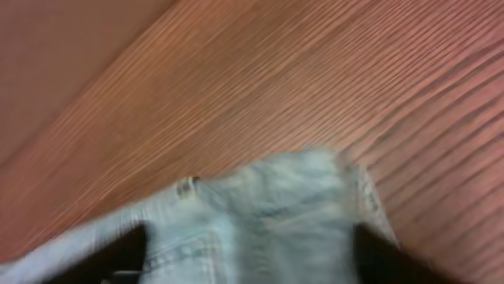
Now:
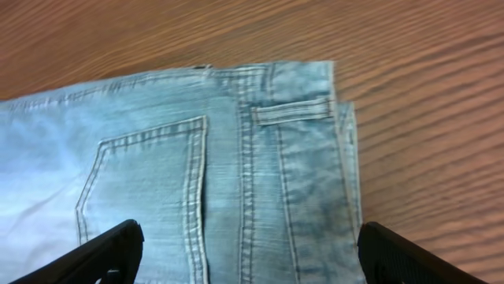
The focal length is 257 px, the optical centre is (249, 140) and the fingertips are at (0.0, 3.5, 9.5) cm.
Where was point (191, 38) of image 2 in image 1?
[182, 134]
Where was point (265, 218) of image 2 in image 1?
out of view
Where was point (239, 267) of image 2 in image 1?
out of view
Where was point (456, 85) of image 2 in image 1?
[471, 111]
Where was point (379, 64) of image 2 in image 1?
[377, 109]
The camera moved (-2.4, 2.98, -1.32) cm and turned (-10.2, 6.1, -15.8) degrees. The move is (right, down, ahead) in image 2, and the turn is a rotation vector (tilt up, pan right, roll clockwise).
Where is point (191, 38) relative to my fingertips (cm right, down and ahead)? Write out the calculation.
In image 1: (182, 134)
Lens distortion: small
With the camera's turn undone = (182, 134) rotated by (10.2, -6.1, 15.8) degrees = (161, 64)
Disparity in x = 161 - 191 = -30 px
Pixels from centre = 161 - 249 = -88 px
Depth = (focal length * move right - pixels from centre * move ahead) / disparity = (257 * (-2.4) - (-88) * (-1.32)) / (-30) = (-616.8 - 116.16) / (-30) = -732.96 / (-30) = 24.4 cm
Right of the camera = (x - centre x) * depth / focal length = (191 - 249) * 24.4 / 257 = -5.5 cm
Down from the camera = (y - centre y) * depth / focal length = (38 - 140) * 24.4 / 257 = -9.7 cm
Offset = (right, down, depth) - fingertips = (-5.5, -9.7, 24.4) - (0.0, 3.5, 9.5) = (-5.5, -13.2, 14.9) cm
If I closed now, would that point be between the fingertips? no
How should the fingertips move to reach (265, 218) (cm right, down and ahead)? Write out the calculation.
In image 1: out of view, so can't triangulate
Depth by eye: about 17.2 cm
Right of the camera = (x - centre x) * depth / focal length = (265 - 249) * 17.2 / 257 = 1.1 cm
Down from the camera = (y - centre y) * depth / focal length = (218 - 140) * 17.2 / 257 = 5.2 cm
Offset = (right, down, depth) - fingertips = (1.1, 5.2, 17.2) - (0.0, 3.5, 9.5) = (1.1, 1.7, 7.7) cm
If I closed now, would that point be between the fingertips? no
